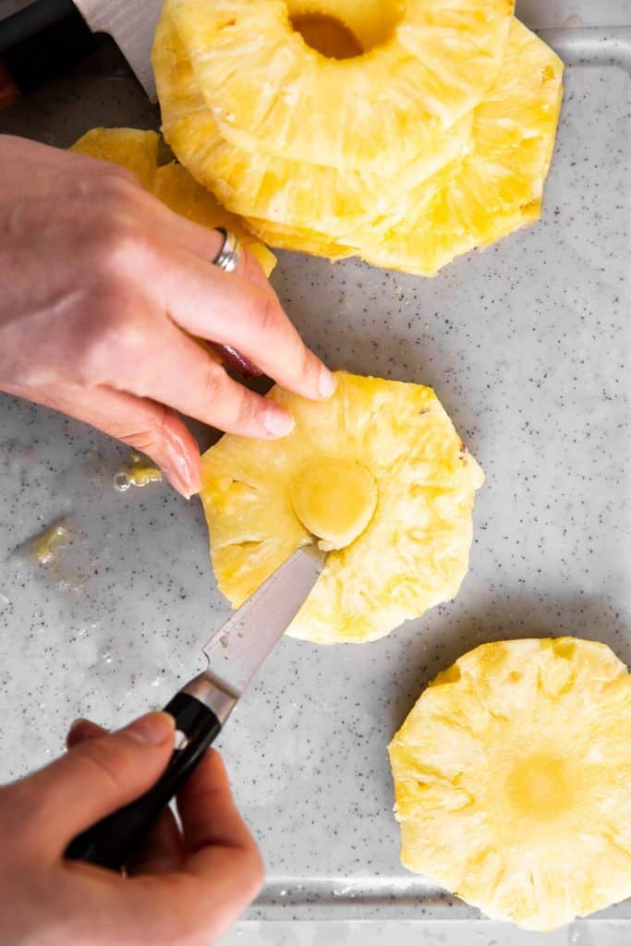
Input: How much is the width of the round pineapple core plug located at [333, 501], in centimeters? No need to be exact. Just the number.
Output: 3
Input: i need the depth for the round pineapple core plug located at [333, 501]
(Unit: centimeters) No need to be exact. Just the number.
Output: 52
